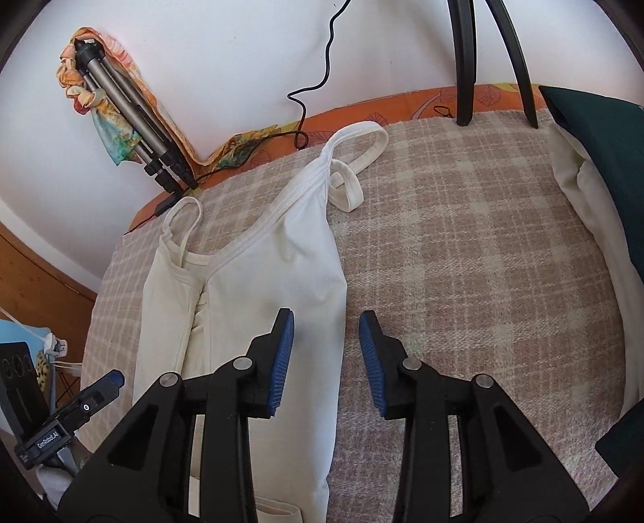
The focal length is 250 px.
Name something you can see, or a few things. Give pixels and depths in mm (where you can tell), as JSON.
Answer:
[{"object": "shoulder straps", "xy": [354, 160], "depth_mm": 185}, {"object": "coloured cloth", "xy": [120, 120]}]

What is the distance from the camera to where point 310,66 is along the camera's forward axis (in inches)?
8.58

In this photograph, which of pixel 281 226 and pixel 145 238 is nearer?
pixel 281 226

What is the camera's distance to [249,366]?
0.240 ft

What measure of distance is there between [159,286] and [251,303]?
0.134m

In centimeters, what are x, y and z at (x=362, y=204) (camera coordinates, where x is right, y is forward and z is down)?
(2.6, 16.1, -3.4)

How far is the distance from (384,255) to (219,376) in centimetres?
10.2

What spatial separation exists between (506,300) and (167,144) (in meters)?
0.382

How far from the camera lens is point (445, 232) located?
124 millimetres

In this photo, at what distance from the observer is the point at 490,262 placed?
10.5 centimetres

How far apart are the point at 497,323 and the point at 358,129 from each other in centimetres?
14.6

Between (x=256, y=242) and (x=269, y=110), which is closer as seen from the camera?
(x=256, y=242)

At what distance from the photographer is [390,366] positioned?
75 millimetres

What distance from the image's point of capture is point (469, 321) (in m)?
0.097

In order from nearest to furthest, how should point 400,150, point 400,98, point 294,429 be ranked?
point 294,429 → point 400,150 → point 400,98

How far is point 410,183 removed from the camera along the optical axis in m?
0.152

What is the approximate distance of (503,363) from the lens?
7.9 cm

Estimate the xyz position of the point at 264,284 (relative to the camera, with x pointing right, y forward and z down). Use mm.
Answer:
(-32, 130, 16)
